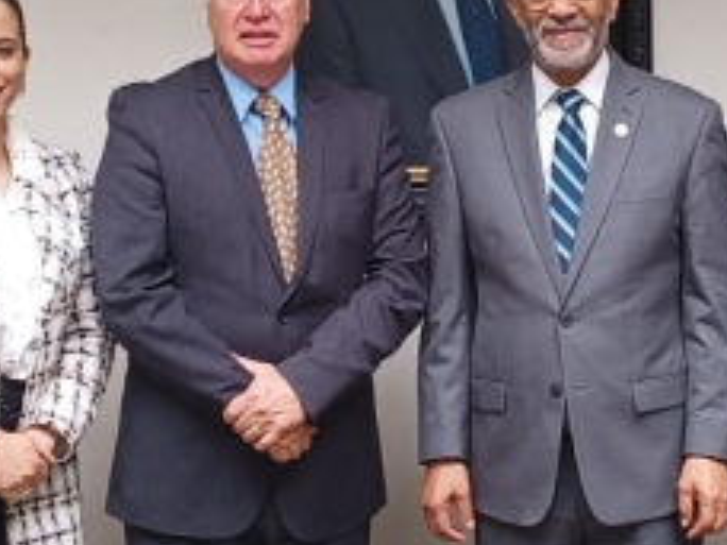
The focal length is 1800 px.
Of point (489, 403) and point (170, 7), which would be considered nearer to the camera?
point (489, 403)

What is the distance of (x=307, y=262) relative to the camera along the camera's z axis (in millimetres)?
2855

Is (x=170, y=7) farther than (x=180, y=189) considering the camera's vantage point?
Yes

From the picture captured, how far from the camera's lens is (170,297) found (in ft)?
9.22

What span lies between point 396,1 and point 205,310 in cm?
115

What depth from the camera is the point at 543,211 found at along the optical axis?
2768 mm

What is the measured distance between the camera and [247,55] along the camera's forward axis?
9.45 ft

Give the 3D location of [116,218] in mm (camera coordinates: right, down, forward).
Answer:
(-383, -85, 2834)

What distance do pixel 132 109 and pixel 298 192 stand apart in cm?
30

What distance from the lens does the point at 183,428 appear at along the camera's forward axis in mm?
2869

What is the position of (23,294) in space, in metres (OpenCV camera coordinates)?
(-0.52, 0.03, 2.84)

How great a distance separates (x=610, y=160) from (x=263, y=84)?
588mm

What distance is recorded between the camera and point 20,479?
279 centimetres

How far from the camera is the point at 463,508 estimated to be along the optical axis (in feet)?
9.33

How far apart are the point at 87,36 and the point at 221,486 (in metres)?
1.32

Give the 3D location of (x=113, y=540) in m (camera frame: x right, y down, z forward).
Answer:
(-0.53, 0.57, 3.90)

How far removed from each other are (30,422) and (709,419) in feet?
3.44

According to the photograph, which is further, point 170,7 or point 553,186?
point 170,7

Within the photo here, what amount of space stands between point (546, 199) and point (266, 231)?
445 millimetres

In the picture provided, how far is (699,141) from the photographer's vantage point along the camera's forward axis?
2.78 meters

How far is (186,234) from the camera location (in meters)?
2.86
